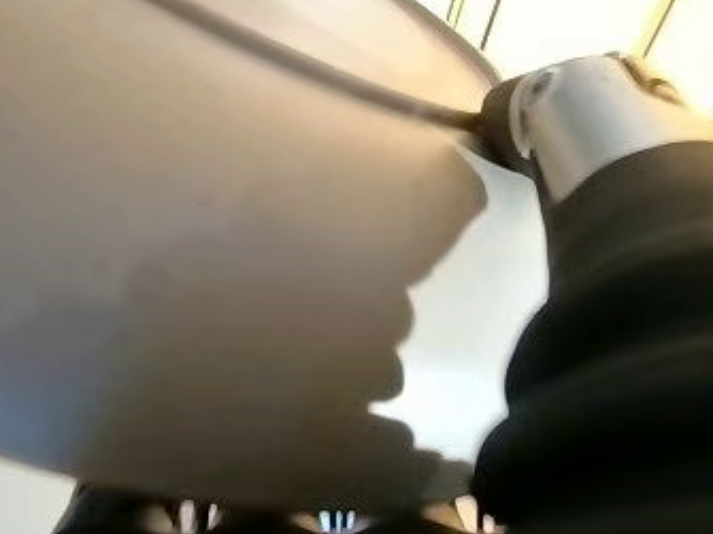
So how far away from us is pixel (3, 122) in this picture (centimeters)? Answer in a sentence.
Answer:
From the viewpoint of this photo, pixel (3, 122) is 7.1 centimeters away.
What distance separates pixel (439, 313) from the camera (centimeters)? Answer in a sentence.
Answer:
Pixel (439, 313) appears at a camera distance of 9.6 centimeters.
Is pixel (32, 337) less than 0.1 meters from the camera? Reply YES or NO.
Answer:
YES.
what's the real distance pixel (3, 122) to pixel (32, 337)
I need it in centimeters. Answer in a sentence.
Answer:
A string stretched from pixel (3, 122) to pixel (32, 337) would measure 2.4 centimeters.
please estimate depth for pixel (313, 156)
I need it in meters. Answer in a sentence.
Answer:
Pixel (313, 156) lies at roughly 0.089 meters from the camera.
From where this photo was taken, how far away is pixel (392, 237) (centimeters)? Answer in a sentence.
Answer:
The depth of pixel (392, 237) is 9.3 centimeters.
